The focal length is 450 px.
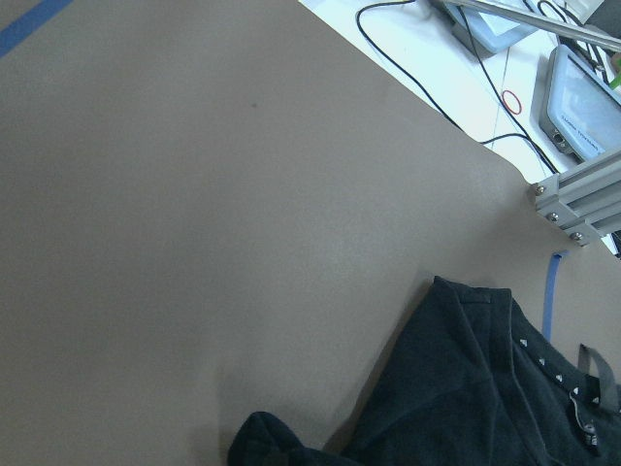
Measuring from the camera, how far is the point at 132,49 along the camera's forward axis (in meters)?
0.261

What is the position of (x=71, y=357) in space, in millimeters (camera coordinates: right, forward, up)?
(-102, 191, -52)

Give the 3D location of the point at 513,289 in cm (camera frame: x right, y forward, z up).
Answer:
(15.8, 35.2, -4.2)

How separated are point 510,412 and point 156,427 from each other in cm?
22.6

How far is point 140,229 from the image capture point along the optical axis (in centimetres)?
22.5

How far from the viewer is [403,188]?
0.331 meters

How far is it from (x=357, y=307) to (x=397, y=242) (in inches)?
2.41

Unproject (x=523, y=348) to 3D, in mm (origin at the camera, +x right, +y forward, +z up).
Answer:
(156, 331, -82)

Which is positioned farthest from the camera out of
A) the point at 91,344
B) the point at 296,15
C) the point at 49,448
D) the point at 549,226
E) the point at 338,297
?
the point at 549,226

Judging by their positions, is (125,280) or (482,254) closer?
(125,280)

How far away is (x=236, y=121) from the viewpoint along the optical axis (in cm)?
27.9

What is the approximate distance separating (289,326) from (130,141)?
131 millimetres

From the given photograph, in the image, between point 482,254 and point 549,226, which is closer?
point 482,254

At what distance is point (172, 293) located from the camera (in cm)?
22.2

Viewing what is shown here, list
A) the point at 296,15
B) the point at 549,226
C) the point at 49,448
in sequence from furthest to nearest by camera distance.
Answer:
the point at 549,226
the point at 296,15
the point at 49,448

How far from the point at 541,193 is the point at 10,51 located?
0.396 metres

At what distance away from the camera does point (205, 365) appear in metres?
0.217

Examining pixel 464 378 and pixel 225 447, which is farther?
pixel 464 378

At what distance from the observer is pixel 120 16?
26.5 centimetres

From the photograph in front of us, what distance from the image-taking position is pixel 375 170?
1.060ft

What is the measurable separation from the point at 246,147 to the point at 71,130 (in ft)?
0.312

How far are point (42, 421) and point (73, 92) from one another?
159 mm

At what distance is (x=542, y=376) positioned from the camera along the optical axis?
1.081 feet
